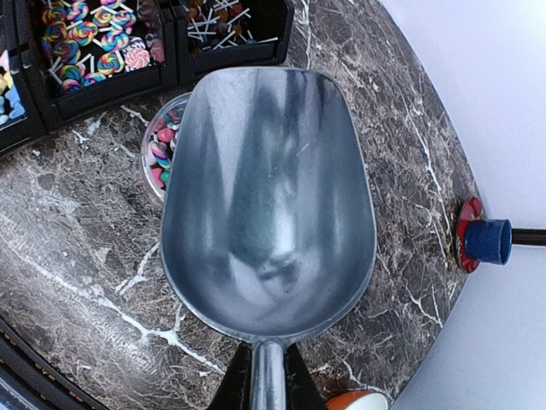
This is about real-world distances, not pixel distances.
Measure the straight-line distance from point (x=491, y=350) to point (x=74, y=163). 28.7 inches.
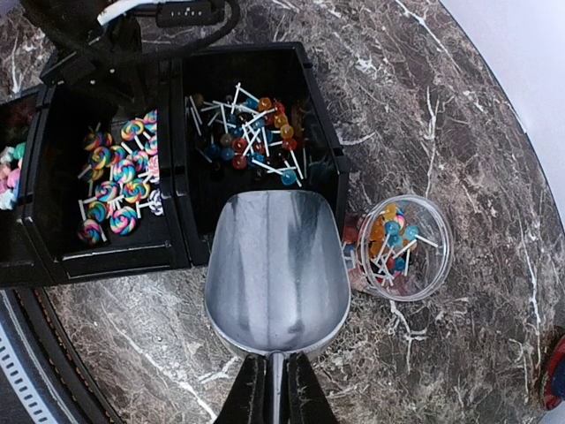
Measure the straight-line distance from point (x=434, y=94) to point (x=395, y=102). 2.9 inches.
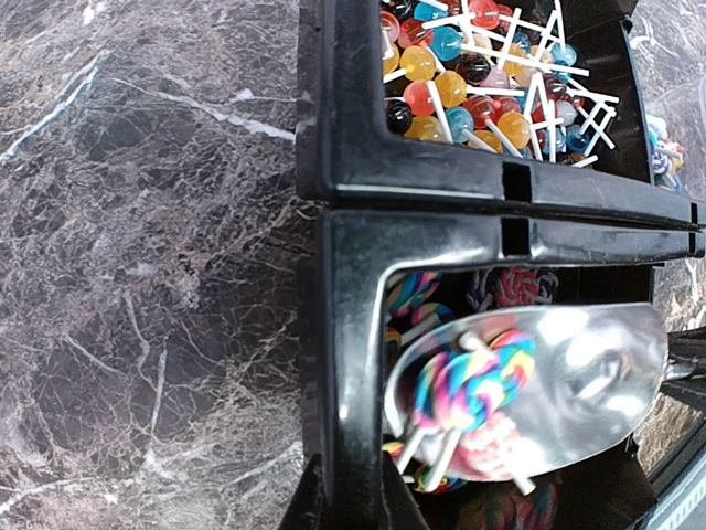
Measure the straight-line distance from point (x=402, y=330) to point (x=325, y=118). 3.6 inches.
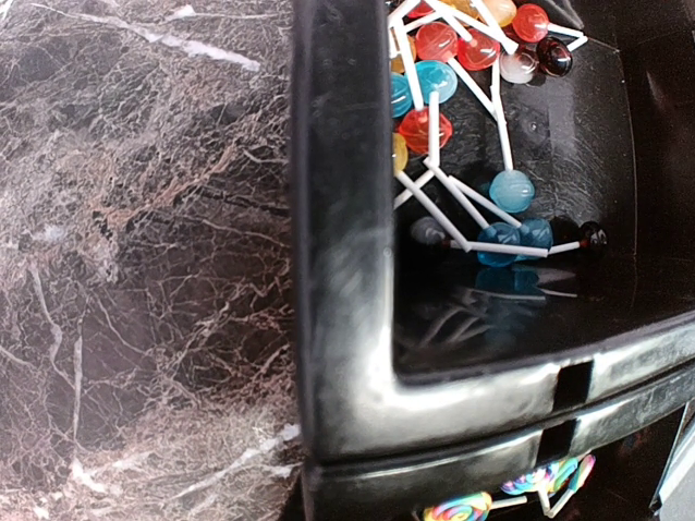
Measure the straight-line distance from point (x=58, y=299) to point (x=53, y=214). 1.2 inches.
